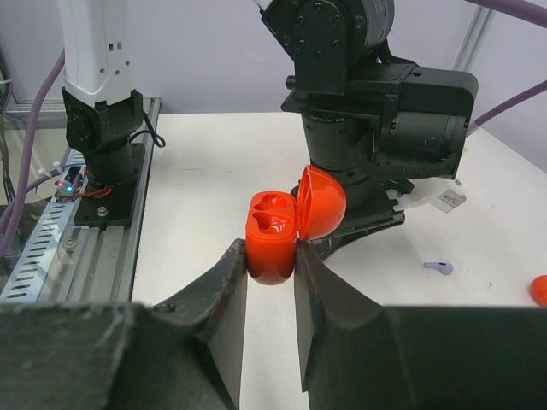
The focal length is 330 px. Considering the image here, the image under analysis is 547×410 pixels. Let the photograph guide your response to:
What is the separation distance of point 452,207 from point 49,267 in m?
0.435

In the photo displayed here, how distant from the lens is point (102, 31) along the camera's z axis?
0.337m

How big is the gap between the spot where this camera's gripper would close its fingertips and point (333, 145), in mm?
133

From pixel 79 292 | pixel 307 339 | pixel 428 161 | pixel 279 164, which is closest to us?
pixel 307 339

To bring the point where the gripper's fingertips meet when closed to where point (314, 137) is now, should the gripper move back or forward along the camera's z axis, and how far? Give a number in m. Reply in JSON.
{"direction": "forward", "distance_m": 0.111}

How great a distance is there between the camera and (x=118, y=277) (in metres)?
0.367

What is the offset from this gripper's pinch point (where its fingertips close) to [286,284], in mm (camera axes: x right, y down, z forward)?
(15, 69, 224)

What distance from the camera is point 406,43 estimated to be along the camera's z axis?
758mm

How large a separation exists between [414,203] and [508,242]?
246 millimetres

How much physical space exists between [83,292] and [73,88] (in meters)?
0.230

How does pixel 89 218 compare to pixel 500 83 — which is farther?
pixel 500 83

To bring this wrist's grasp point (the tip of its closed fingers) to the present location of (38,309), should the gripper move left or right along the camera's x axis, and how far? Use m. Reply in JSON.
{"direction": "left", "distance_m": 0.023}

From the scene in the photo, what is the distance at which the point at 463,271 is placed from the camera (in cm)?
40.7

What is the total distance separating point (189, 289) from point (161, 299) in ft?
0.935

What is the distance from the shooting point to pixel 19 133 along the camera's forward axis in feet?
2.157

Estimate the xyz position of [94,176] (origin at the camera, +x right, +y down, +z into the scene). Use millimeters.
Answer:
(-253, -43, 463)

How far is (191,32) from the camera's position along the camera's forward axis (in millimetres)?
667

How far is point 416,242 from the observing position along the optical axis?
1.446ft

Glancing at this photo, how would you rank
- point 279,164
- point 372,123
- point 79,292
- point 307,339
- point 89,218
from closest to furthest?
point 307,339 → point 372,123 → point 79,292 → point 89,218 → point 279,164

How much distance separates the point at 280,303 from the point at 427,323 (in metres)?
0.334

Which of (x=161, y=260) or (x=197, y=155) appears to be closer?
(x=161, y=260)

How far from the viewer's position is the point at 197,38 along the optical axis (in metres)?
0.676

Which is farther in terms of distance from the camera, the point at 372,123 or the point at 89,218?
the point at 89,218

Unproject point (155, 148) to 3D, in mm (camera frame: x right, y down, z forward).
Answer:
(-206, -103, 575)

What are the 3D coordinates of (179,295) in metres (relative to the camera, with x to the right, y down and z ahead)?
(-0.025, 0.023, 0.087)

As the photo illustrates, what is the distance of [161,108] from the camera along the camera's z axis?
0.751 meters

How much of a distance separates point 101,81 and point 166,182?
0.172m
